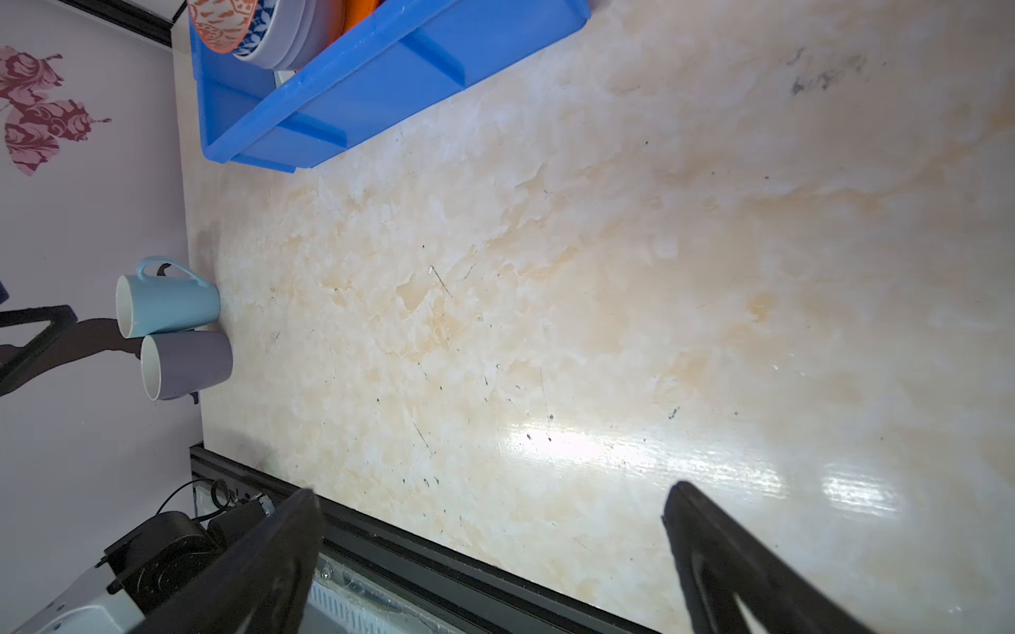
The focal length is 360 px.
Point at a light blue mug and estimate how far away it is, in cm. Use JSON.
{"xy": [160, 305], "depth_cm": 50.0}
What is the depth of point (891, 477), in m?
0.165
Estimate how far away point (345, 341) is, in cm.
39.1
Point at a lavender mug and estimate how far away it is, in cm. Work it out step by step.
Pixel: (185, 360)
Endpoints: (183, 332), (190, 392)
Size in pixels = sqrt((190 - 183)**2 + (392 - 332)**2) = 60 px
Physical size ~ 8.2 cm
Distance = focal length * physical size / size in pixels = 360 * 8.2 / 60 = 49.2 cm
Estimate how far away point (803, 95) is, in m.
0.176
